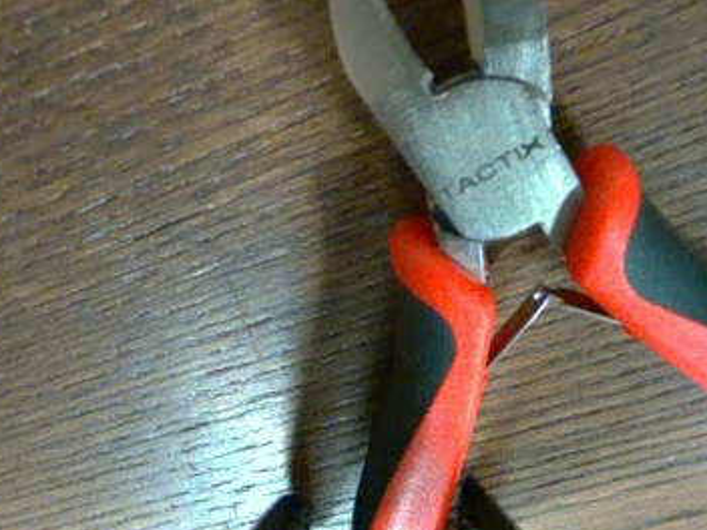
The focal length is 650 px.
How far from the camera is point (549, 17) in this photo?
0.06m

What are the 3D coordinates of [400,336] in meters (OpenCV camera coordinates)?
(0.005, 0.008, 0.070)

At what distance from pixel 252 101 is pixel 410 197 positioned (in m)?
0.02

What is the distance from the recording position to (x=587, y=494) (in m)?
0.09

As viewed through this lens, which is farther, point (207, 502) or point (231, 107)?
point (207, 502)

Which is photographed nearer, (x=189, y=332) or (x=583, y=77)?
(x=583, y=77)

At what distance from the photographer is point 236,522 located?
0.10 metres

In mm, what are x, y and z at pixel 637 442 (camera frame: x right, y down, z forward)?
(38, 24, 84)

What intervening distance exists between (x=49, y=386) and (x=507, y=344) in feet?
0.21

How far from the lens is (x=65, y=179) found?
77 mm

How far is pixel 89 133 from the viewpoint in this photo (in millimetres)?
74

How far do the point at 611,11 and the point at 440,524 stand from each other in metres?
0.06

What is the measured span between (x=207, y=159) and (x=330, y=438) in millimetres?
41

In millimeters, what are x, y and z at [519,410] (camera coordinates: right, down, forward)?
(22, 19, 84)

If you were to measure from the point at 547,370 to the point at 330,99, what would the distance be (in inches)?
1.66

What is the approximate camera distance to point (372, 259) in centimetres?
7.6

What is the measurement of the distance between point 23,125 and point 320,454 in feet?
0.18

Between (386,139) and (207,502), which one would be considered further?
(207,502)

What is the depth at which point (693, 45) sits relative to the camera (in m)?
0.06

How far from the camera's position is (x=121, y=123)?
0.238ft

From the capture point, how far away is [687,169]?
2.63 inches
